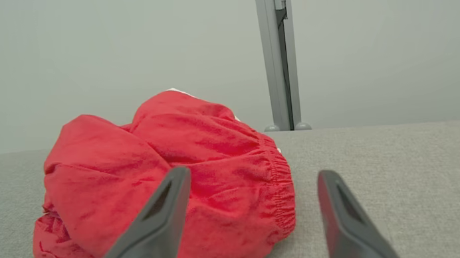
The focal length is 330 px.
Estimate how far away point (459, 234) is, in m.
0.23
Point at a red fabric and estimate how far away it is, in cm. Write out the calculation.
Location: (110, 161)
Edges: (46, 195), (294, 193)
Apparent span = √((294 − 46)² + (195 − 193)²) = 248 px
Actual span ≈ 15.9 cm
Depth = focal length × actual span ÷ apparent span = 330 × 15.9 ÷ 248 = 21.2 cm
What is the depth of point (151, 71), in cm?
72.6
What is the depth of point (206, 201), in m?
0.21
